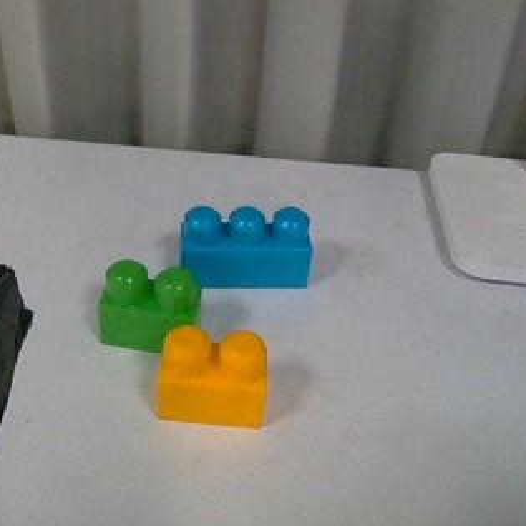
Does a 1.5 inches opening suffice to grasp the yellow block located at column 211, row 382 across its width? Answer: No.
